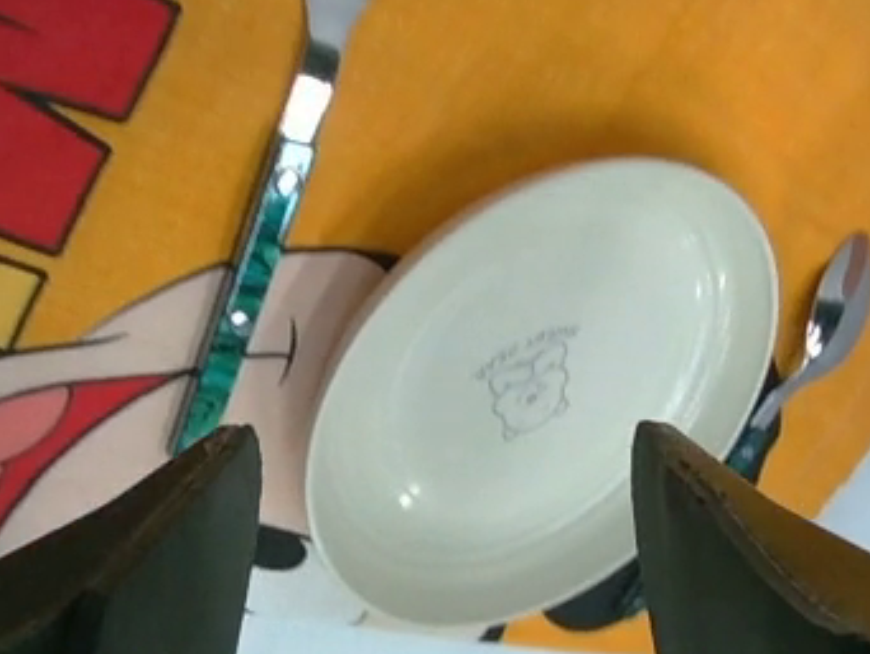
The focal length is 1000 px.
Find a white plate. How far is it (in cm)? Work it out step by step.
Location: (601, 301)
Edges: (353, 589), (720, 184)
Apparent size = √((720 - 353)² + (589 - 184)²) = 547 px
Real size ≈ 19.2 cm
Depth = focal length · real size / apparent size = 1000 · 19.2 / 547 = 35.1 cm
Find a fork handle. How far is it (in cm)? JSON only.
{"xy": [288, 161], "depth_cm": 28.3}
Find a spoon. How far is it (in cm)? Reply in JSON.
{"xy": [843, 301], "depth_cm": 44.0}
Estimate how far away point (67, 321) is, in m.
0.279
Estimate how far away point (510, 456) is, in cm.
39.1
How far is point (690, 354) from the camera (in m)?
0.402
